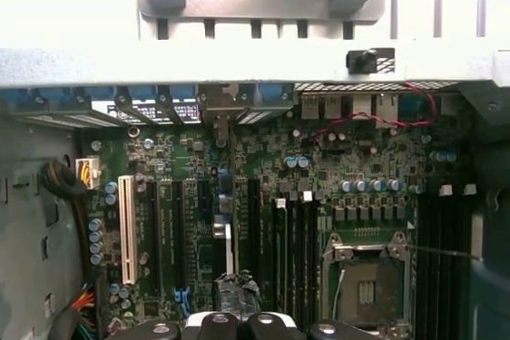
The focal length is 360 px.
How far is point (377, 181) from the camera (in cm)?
28.8
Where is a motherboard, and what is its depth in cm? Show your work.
Location: (301, 202)
Edges: (89, 218), (419, 218)
Span in the image = 419 - 89 = 330 px
Physical span ≈ 27.5 cm
Distance from the camera = focal length * physical span / span in the image = 360 * 27.5 / 330 = 30.0 cm
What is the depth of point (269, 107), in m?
0.182
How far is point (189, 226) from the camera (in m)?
0.294
